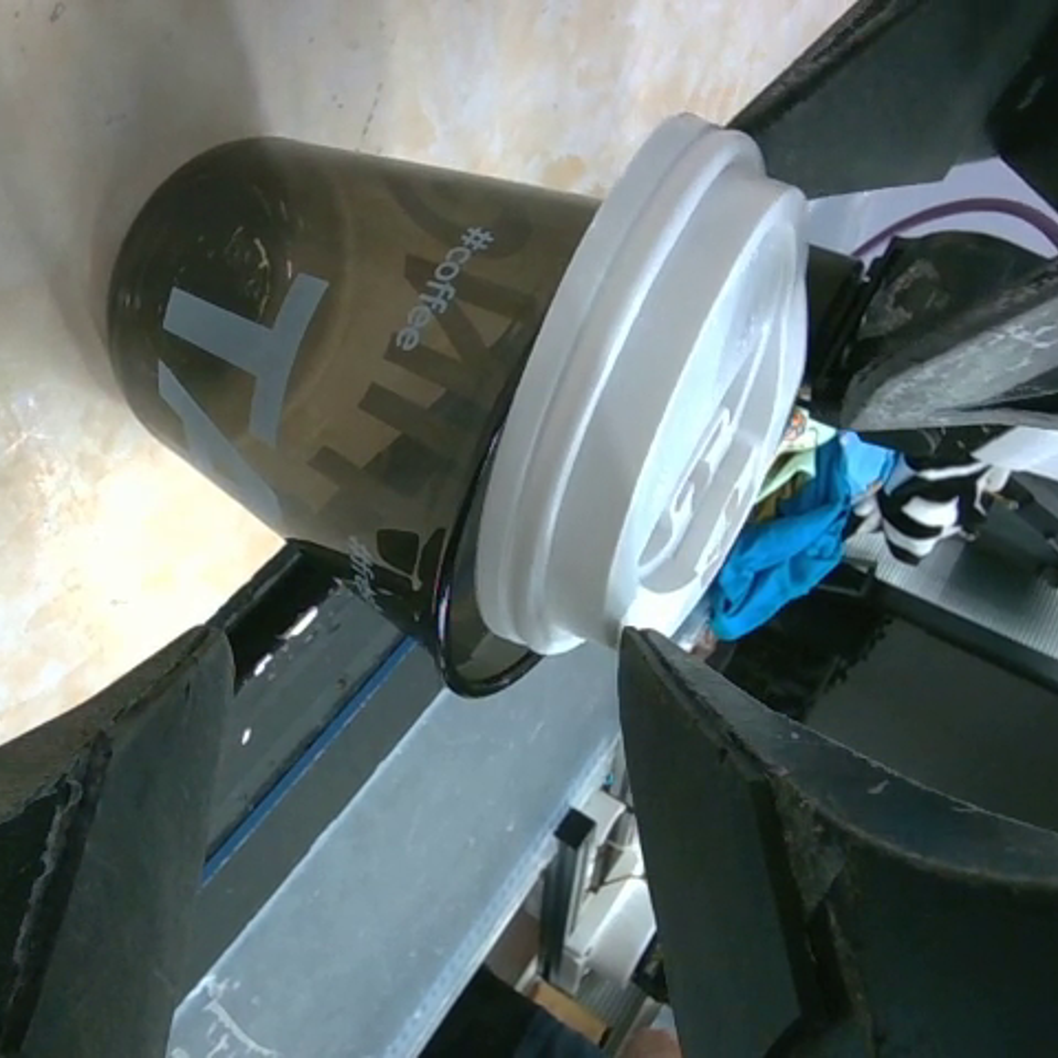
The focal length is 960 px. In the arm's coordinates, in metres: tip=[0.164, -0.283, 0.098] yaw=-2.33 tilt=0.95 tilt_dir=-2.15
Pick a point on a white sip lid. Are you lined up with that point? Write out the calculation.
White sip lid: at (662, 375)
Where the gripper would land, going straight down: (421, 652)
Error right in the image ≈ 0.018 m
Error up in the image ≈ 0.049 m
Image right, in the arm's axes = (cos(yaw), sin(yaw)) = (cos(-2.33), sin(-2.33)) = (-0.688, -0.725)
Image up, in the arm's axes = (-sin(yaw), cos(yaw)) = (0.725, -0.688)
Move = error right × image right + error up × image up = 0.018 × (-0.688, -0.725) + 0.049 × (0.725, -0.688) = (0.023, -0.047) m
Goal = tip + move = (0.164, -0.283) + (0.023, -0.047) = (0.187, -0.330) m
Distance to move = √(0.023² + (-0.047)²) = 0.052 m
Lined up (within 0.02 m)? 0.052 ≥ 0.02, so no
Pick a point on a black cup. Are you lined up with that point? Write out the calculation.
Black cup: at (338, 276)
Where the gripper would land, going straight down: (421, 652)
Error right in the image ≈ 0.020 m (measured in the arm's xy plane; from this camera angle, the point appears left of the landing spot)
Error up in the image ≈ 0.045 m
Image right, in the arm's axes = (cos(yaw), sin(yaw)) = (cos(-2.33), sin(-2.33)) = (-0.688, -0.725)
Image up, in the arm's axes = (-sin(yaw), cos(yaw)) = (0.725, -0.688)
Move = error right × image right + error up × image up = 0.020 × (-0.688, -0.725) + 0.045 × (0.725, -0.688) = (0.019, -0.045) m
Goal = tip + move = (0.164, -0.283) + (0.019, -0.045) = (0.183, -0.328) m
Distance to move = √(0.019² + (-0.045)²) = 0.049 m
Lined up (within 0.02 m)? 0.049 ≥ 0.02, so no
